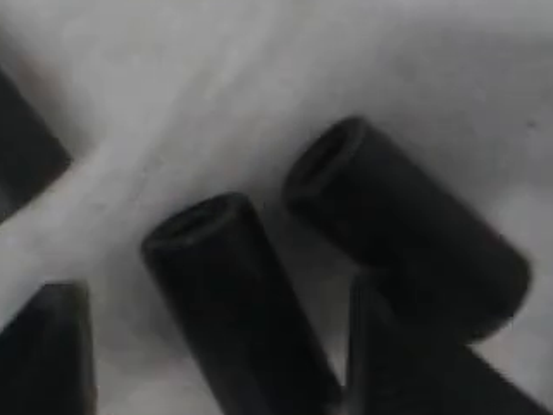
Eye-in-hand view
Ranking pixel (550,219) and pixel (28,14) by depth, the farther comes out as pixel (550,219).
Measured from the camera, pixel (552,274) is 15 cm away.
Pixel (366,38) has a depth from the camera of 14 cm.
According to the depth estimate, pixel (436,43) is 14 cm from the camera.
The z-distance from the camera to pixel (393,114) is 14 cm.
